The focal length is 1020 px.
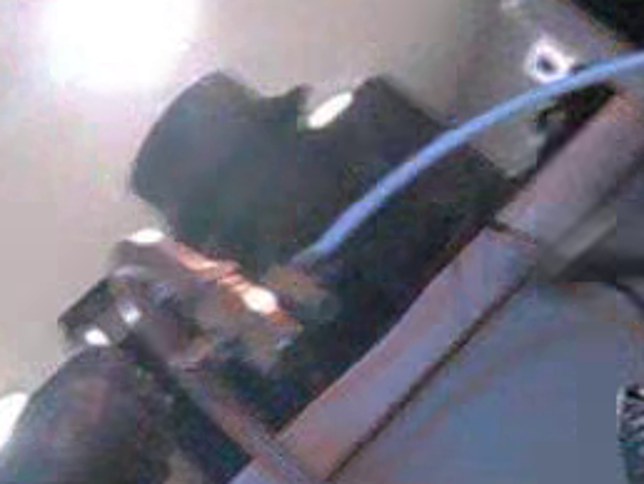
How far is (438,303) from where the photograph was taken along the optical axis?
2.176 ft

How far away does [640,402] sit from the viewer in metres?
0.11

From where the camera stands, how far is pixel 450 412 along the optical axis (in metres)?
0.64

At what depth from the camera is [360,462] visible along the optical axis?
62.1cm

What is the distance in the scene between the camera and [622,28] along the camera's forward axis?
1.900ft

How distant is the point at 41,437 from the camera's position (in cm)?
8.2

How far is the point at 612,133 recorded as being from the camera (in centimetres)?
69.7

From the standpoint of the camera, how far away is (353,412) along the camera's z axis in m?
0.63
